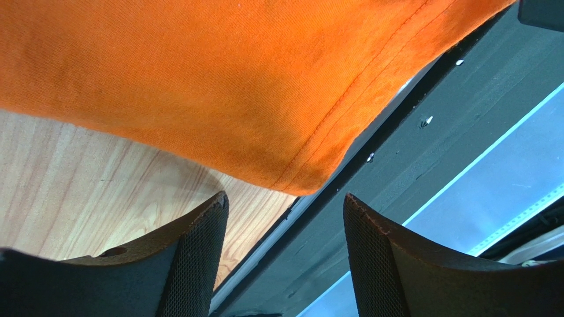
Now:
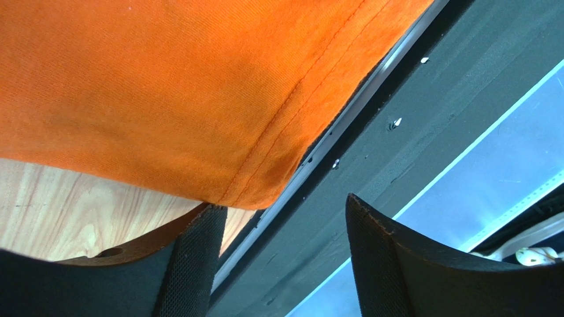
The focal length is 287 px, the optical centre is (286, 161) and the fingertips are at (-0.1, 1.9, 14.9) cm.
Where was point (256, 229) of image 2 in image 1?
[286, 220]
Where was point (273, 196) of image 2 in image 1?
[321, 182]
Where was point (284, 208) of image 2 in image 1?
[316, 200]
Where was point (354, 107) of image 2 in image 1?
[392, 104]
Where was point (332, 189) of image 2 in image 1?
[363, 182]
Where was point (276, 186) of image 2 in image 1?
[324, 173]
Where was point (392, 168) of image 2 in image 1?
[419, 165]
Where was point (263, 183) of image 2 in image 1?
[314, 170]
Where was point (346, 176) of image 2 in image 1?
[378, 170]
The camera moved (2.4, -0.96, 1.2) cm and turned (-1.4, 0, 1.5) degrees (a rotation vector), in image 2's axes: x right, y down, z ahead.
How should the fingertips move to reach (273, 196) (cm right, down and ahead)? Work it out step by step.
In image 1: (321, 182)
Lens distortion: small
With the camera's turn undone = (321, 182) rotated by (1.4, 0, -1.5) degrees = (321, 174)
Shift in x = 321 − 273 = 48 px
Pixels from centre = 321 − 286 = 35 px
Depth = (focal length × move right − pixels from centre × move ahead) ÷ shift = (287 × 2.4 − 35 × 1.2) ÷ 48 = (688.8 − 42) ÷ 48 = 646.8 ÷ 48 = 13.5 cm
Right of the camera = (x − centre x) × depth ÷ focal length = (273 − 286) × 13.5 ÷ 287 = -0.6 cm
Down from the camera = (y − centre y) × depth ÷ focal length = (196 − 161) × 13.5 ÷ 287 = 1.6 cm
Offset = (right, down, depth) − fingertips = (-0.6, 1.6, 13.5) − (-0.1, 1.9, 14.9) = (-0.5, -0.3, -1.4) cm
Is that point where the fingertips would close? maybe
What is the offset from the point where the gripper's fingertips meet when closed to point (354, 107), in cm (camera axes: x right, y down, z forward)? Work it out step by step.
In image 1: (392, 104)
Lens distortion: small
With the camera's turn undone = (392, 104) rotated by (1.4, 0, -1.5) degrees = (391, 94)
Shift in x = 391 − 354 = 37 px
Pixels from centre = 391 − 286 = 105 px
Depth = (focal length × move right − pixels from centre × move ahead) ÷ shift = (287 × 2.4 − 105 × 1.2) ÷ 37 = (688.8 − 126) ÷ 37 = 562.8 ÷ 37 = 15.2 cm
Right of the camera = (x − centre x) × depth ÷ focal length = (354 − 286) × 15.2 ÷ 287 = 3.6 cm
Down from the camera = (y − centre y) × depth ÷ focal length = (107 − 161) × 15.2 ÷ 287 = -2.9 cm
Offset = (right, down, depth) − fingertips = (3.6, -2.9, 15.2) − (-0.1, 1.9, 14.9) = (3.7, -4.8, 0.3) cm
Is that point where the fingertips would close? no
